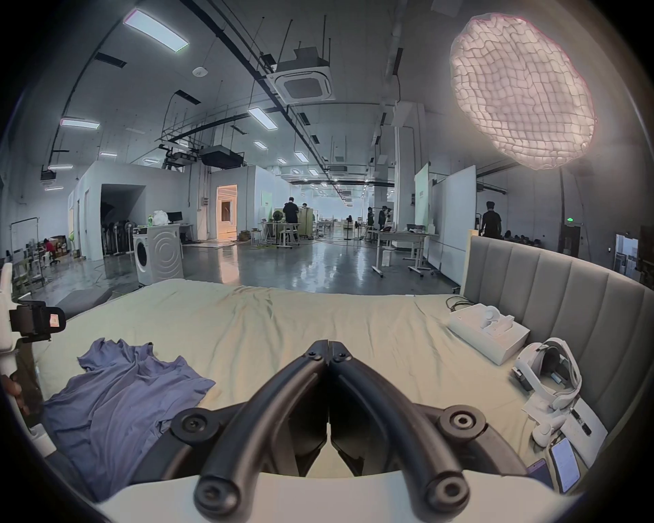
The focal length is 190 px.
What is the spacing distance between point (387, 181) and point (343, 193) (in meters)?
1.784

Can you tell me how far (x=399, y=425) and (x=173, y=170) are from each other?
8.617 m

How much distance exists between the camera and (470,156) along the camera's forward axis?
5.115 metres

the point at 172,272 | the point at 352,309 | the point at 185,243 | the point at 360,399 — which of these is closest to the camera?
the point at 360,399

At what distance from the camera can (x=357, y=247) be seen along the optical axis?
5945 millimetres

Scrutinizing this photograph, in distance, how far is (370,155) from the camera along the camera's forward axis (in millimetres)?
6963

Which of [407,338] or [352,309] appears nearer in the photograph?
[407,338]

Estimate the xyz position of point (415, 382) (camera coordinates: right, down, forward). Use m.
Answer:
(0.227, 0.308, 0.401)

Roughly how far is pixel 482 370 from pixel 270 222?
6713 mm

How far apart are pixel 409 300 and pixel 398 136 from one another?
6221 millimetres

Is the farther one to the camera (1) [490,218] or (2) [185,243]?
(2) [185,243]

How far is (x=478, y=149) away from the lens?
4955mm

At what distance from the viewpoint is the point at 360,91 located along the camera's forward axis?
13.764 feet

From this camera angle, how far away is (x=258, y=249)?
210.84 inches

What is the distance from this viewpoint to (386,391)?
61 millimetres

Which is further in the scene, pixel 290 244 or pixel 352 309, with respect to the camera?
pixel 290 244

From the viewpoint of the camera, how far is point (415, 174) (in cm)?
522.2

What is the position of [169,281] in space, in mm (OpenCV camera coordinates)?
(-1088, 138, 1053)

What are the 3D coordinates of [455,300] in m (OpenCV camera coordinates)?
(0.705, 0.211, 0.897)

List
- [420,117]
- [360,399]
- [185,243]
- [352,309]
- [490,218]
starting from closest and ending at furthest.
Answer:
[360,399], [352,309], [490,218], [420,117], [185,243]

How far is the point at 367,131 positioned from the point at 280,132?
3.229 m

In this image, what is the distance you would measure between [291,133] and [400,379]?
780.8 cm

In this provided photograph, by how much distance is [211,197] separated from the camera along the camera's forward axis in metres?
6.757
